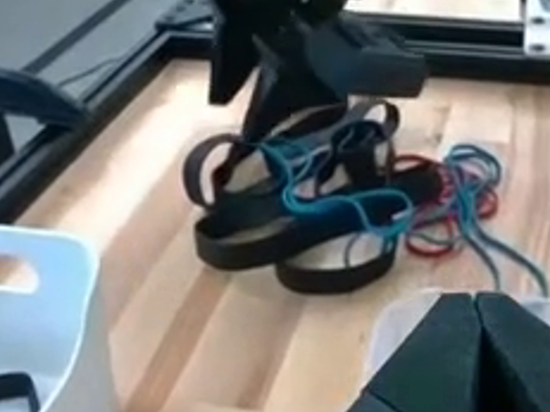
Distance of point (17, 170) from the lens (cm)? Round it.
Answer: 50
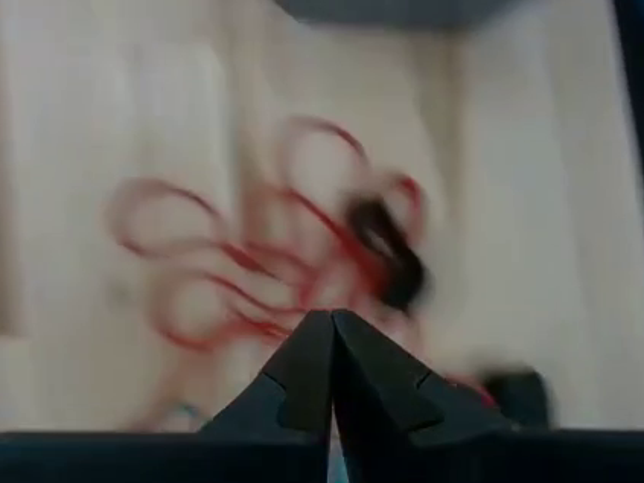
Distance of point (299, 47) from the lens (cm)? Round it.
Answer: 23
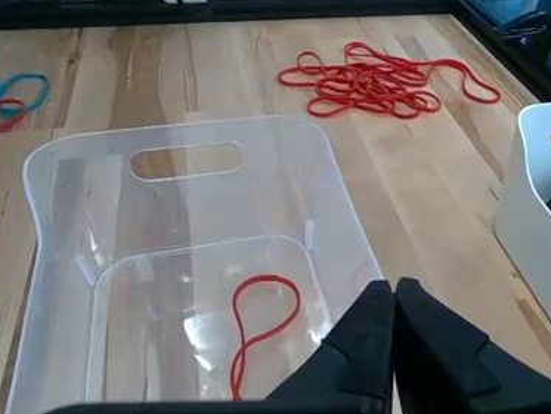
Distance of point (352, 349) from the lens (cm)? Round it.
Answer: 7
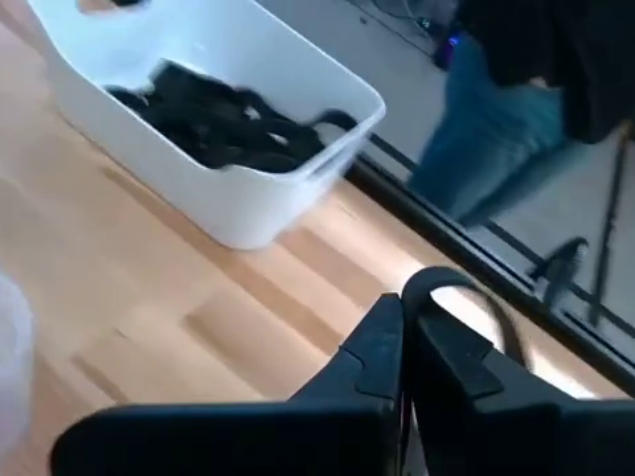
Distance of point (131, 106) from the lens (cm)? Round it.
Answer: 32
